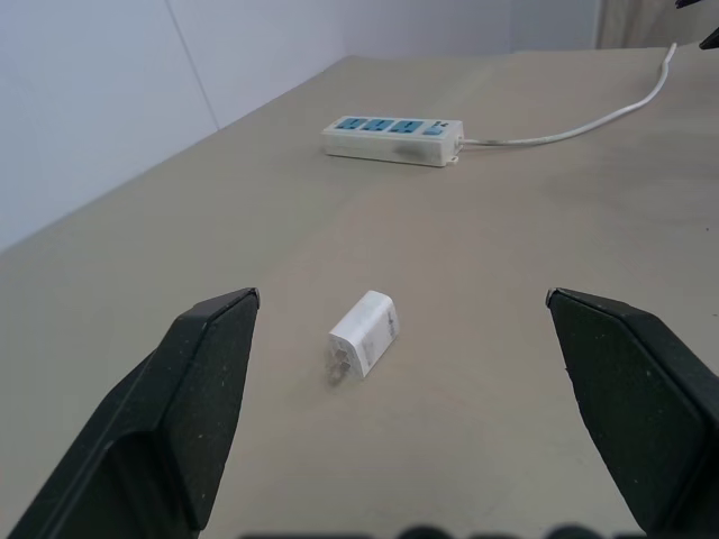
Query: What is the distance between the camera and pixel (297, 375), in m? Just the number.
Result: 0.296
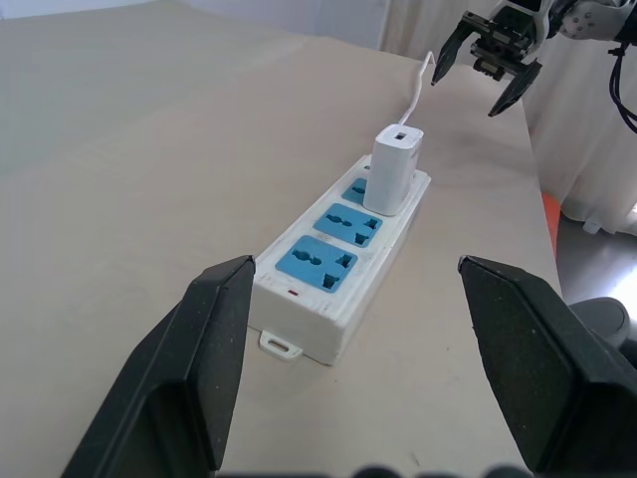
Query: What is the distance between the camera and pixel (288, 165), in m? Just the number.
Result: 0.345
